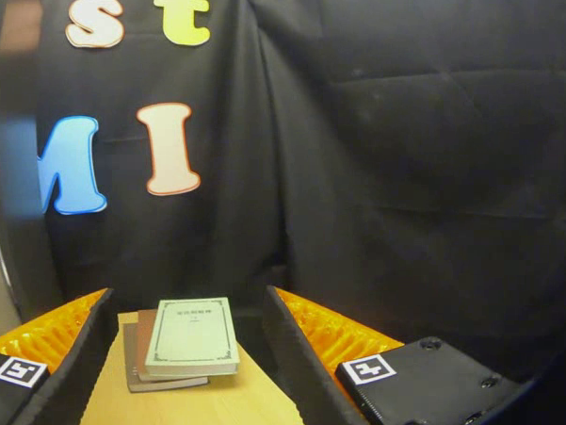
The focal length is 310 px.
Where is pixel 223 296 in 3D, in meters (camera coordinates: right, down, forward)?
(-0.204, 0.364, 1.091)

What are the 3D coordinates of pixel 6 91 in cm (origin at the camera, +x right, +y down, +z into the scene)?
(-35.8, -17.6, 24.1)

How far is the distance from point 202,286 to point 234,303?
0.545 ft

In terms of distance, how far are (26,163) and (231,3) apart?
1047 mm

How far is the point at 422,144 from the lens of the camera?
2.392 ft

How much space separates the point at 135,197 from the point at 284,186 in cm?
47.4

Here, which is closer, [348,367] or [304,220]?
[348,367]

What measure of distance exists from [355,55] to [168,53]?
0.61 meters

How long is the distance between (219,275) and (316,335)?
999mm

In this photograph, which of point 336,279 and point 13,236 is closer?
point 13,236

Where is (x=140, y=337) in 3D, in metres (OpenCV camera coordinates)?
(-0.291, 0.337, 0.578)

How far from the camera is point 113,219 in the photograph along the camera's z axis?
79.0cm

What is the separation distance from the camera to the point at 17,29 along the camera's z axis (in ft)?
0.76

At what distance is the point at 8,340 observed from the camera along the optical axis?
0.218 ft

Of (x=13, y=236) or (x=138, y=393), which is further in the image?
(x=138, y=393)

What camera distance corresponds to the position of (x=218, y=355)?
536mm

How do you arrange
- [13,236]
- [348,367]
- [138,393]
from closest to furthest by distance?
[348,367] < [13,236] < [138,393]

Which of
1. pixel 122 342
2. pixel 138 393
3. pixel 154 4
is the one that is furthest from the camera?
pixel 154 4

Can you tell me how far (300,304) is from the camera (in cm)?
14.1

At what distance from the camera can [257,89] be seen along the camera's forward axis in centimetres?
96.3

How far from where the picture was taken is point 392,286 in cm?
85.3

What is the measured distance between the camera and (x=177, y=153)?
0.89m

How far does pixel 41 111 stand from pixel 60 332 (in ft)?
2.71
